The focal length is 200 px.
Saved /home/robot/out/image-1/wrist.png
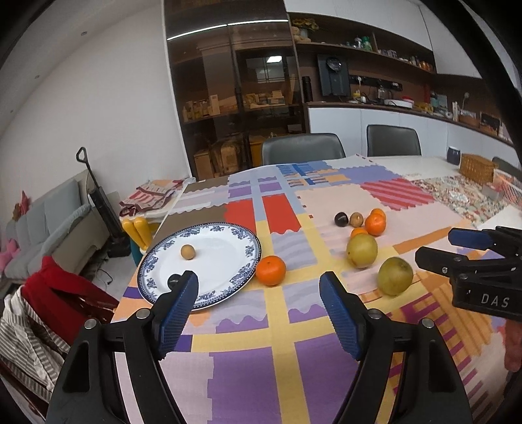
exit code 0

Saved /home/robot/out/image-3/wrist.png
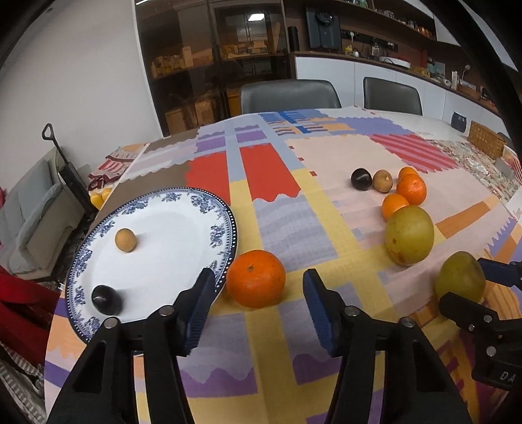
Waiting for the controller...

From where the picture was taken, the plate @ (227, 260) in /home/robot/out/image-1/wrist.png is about 31.6 centimetres away.
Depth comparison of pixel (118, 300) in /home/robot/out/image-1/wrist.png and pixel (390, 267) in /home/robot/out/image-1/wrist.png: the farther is pixel (118, 300) in /home/robot/out/image-1/wrist.png.
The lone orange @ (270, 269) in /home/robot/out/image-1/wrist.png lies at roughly 25.1 centimetres from the camera.
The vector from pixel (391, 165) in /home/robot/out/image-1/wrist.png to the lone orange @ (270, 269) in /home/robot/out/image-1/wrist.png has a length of 69.2 centimetres.
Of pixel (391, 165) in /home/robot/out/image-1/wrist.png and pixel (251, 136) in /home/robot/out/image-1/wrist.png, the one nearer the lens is pixel (391, 165) in /home/robot/out/image-1/wrist.png.
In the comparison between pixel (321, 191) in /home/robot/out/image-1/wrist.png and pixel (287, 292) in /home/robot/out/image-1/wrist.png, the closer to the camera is pixel (287, 292) in /home/robot/out/image-1/wrist.png.
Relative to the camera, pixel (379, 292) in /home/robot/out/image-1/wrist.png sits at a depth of 21.7 centimetres.
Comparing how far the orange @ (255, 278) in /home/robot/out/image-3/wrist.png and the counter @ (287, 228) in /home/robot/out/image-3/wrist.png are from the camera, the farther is the counter.
